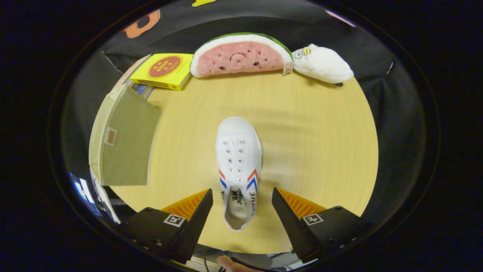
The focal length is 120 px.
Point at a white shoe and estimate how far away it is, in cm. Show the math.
Location: (239, 166)
Opposite edges: (219, 175), (260, 171)
Apparent size = sqrt((260 - 219)**2 + (175 - 171)**2) = 41 px
Real size ~ 7.0 cm
Distance = focal length * real size / apparent size = 120 * 7.0 / 41 = 20.5 cm
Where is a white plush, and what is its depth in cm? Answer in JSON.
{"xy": [323, 64], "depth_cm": 20.1}
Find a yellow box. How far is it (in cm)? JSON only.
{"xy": [163, 70], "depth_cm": 28.3}
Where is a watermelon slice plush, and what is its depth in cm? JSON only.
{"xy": [240, 56], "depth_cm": 23.5}
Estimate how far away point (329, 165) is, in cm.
21.9
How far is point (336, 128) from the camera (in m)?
0.243
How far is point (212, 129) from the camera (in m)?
0.272
